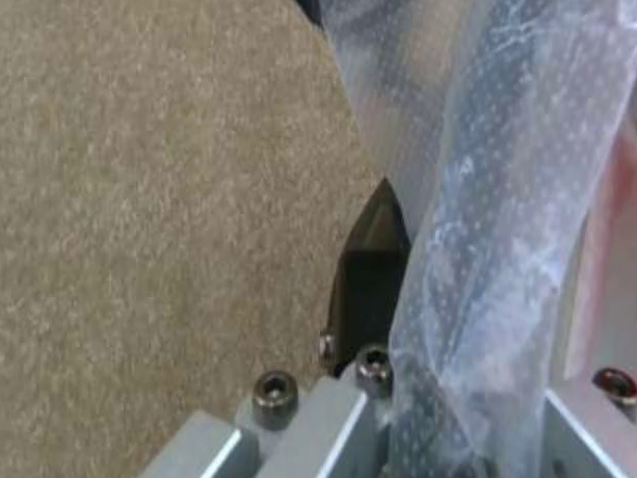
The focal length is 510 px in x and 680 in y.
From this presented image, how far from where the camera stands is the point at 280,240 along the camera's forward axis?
14.78 inches

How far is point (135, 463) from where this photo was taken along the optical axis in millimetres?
324

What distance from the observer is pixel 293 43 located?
1.412 feet

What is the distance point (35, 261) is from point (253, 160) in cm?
15.8

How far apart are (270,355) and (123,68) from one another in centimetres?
21.2

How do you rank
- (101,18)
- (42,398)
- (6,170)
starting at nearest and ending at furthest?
1. (42,398)
2. (6,170)
3. (101,18)

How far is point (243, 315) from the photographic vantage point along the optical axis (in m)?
0.357

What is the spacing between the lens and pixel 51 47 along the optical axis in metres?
0.416

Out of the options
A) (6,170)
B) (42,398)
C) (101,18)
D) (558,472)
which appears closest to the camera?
(558,472)

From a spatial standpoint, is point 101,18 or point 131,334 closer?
point 131,334

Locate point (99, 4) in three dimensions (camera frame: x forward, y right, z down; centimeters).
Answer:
(43.1, -17.9, -14.4)

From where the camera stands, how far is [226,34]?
429mm

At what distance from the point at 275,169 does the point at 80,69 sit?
166 millimetres

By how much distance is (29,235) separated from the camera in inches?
14.42

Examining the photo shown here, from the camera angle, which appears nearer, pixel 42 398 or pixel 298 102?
pixel 42 398

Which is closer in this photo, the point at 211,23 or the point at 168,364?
the point at 168,364

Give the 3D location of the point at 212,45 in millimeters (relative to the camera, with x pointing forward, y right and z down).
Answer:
(425, -86, -119)

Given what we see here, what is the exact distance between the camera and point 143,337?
0.349m

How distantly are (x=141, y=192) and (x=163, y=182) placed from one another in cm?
1.6

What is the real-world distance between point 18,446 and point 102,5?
0.861ft

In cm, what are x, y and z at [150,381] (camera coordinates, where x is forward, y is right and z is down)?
(34.1, -10.9, 7.0)

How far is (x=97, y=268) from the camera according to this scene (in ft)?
1.187

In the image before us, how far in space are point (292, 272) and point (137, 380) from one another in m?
0.115
